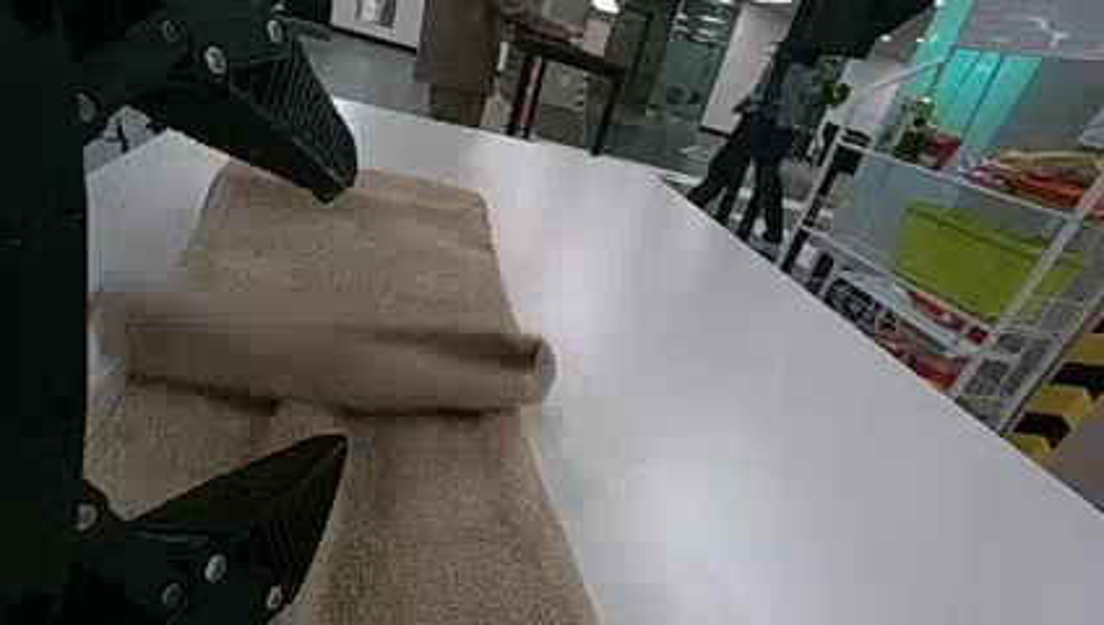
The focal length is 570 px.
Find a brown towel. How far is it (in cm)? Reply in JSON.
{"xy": [430, 498], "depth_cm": 18.5}
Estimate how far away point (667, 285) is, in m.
0.466
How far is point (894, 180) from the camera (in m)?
1.829
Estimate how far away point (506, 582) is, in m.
0.164
